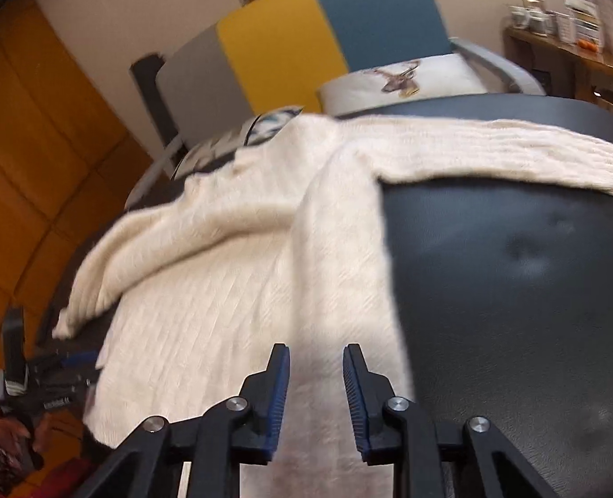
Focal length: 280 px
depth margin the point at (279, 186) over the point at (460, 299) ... 0.130 m
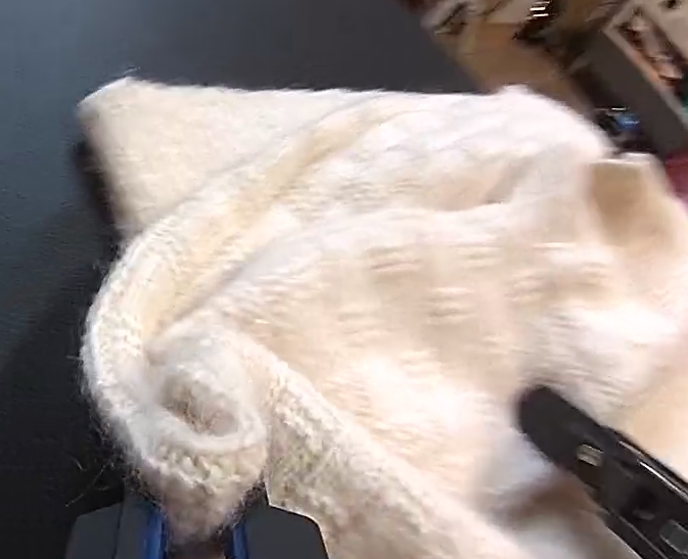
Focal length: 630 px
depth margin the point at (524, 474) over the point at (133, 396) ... 0.055 m
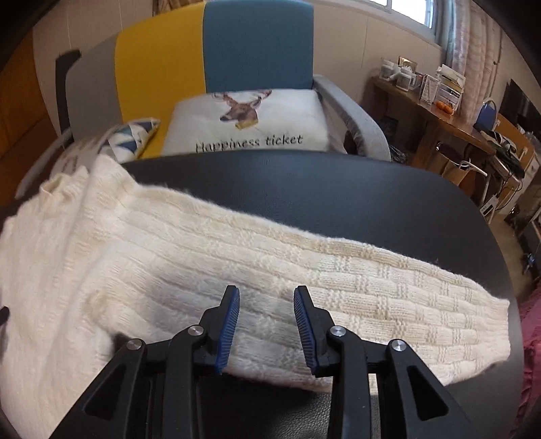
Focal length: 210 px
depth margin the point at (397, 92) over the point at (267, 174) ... 0.351 m
